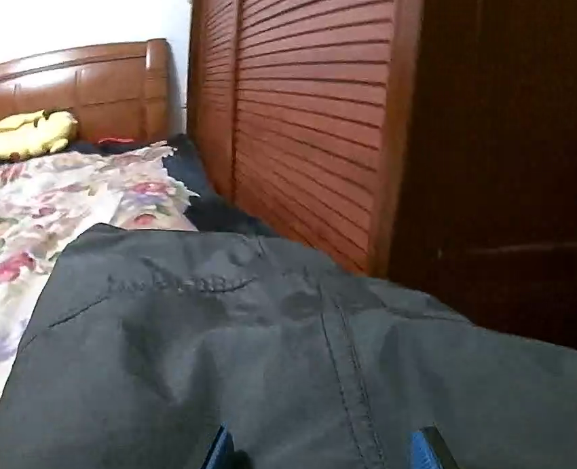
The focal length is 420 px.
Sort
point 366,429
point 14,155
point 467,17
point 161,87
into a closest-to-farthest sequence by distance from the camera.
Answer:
point 366,429, point 467,17, point 14,155, point 161,87

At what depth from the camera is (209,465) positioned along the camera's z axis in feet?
0.289

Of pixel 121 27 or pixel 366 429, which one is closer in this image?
pixel 366 429

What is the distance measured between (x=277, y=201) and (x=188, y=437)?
71.6cm

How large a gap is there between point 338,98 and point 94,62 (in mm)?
1622

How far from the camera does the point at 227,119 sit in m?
1.127

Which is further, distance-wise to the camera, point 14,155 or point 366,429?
point 14,155

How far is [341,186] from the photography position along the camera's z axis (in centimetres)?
59.9

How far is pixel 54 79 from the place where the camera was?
1.659 meters

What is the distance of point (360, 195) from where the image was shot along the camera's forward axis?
55.7 centimetres

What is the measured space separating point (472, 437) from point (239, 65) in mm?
1016

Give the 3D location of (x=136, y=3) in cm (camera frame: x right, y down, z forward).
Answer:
(-73.4, -113.5, 175.6)

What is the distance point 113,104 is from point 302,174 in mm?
1451

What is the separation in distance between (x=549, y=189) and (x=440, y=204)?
0.206 meters

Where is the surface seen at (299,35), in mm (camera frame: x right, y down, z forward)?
(12, -345, 682)

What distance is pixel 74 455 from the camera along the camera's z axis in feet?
0.380

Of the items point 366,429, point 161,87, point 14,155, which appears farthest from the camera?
point 161,87

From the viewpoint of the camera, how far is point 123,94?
1.809 m

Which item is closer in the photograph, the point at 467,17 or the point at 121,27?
the point at 467,17

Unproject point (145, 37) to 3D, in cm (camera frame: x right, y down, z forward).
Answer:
(-68.7, -96.5, 182.5)

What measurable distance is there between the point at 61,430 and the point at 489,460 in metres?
0.148

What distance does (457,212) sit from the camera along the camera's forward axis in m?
0.505

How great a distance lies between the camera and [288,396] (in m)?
0.141
